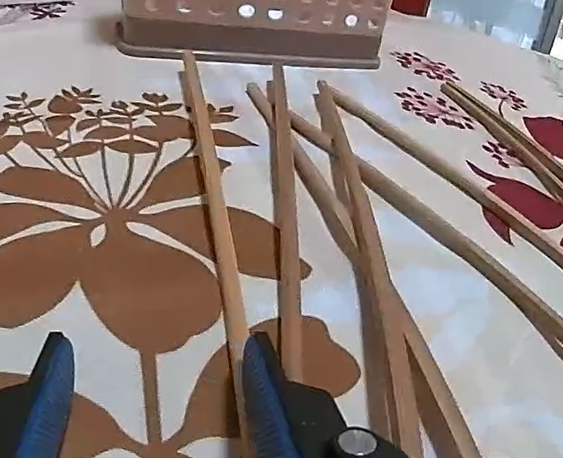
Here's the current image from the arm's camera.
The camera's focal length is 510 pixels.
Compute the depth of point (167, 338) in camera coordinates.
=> Approximately 13.8 cm.
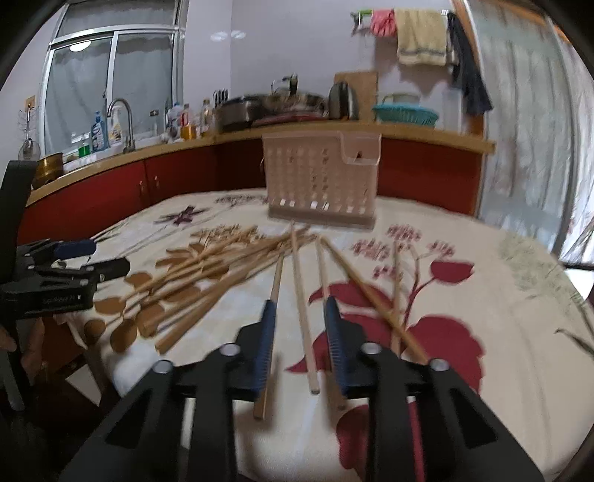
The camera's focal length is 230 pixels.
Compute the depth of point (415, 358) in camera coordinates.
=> Approximately 13.3 cm.
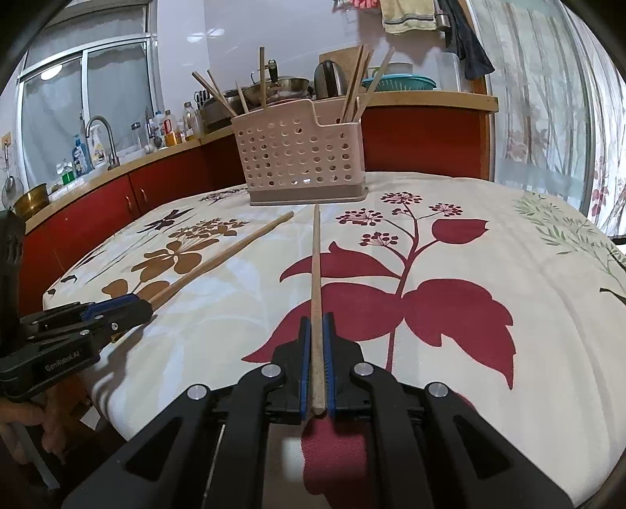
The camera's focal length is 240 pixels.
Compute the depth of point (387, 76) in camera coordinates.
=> Approximately 64.6 cm.
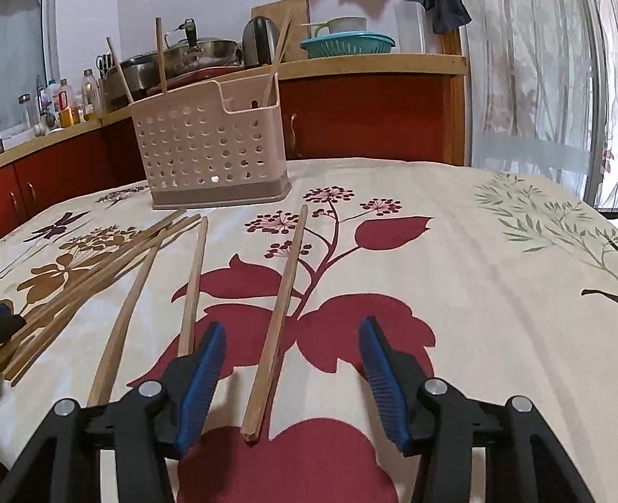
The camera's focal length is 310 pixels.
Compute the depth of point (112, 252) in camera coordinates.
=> Approximately 27.0 cm.
